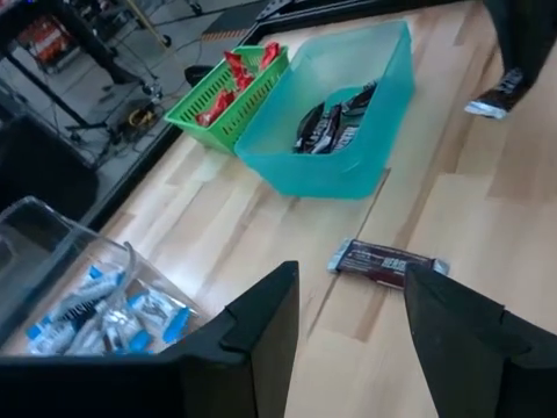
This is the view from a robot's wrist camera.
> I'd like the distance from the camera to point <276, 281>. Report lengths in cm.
I'd estimate 9.0 centimetres.
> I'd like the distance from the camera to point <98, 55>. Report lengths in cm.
I'd estimate 336.6 centimetres.
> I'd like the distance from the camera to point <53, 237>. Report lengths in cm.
I'd estimate 45.8 centimetres.
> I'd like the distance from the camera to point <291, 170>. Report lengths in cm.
I'd estimate 32.8 centimetres.
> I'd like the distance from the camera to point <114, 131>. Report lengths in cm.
I'd estimate 310.8 centimetres.
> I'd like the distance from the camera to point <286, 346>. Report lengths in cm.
I'd estimate 8.2 centimetres.
